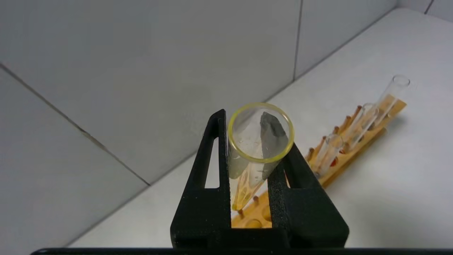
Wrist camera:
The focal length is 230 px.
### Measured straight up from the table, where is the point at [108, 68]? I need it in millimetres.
Its height is 256 mm.

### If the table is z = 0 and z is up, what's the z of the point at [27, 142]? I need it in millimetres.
Its height is 226 mm.

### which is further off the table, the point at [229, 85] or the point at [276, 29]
The point at [276, 29] is higher.

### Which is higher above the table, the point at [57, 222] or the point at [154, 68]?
It's the point at [154, 68].

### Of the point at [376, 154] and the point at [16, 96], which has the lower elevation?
It's the point at [376, 154].

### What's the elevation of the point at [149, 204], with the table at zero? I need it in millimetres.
It's 0 mm up.

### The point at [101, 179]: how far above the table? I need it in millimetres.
It's 97 mm up.

